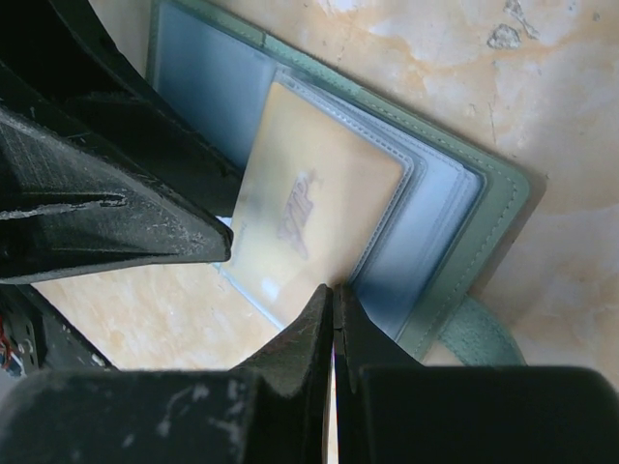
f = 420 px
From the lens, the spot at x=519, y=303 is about 11.7 cm away.
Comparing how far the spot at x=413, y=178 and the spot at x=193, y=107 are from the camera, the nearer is the spot at x=413, y=178.
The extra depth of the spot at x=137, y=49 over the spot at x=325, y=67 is 5.9 cm.
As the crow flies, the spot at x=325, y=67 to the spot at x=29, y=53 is 10.4 cm.
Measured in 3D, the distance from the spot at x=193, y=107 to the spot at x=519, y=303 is 14.4 cm.
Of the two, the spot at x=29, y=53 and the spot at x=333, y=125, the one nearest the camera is the spot at x=333, y=125.
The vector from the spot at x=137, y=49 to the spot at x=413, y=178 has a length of 14.8 cm.
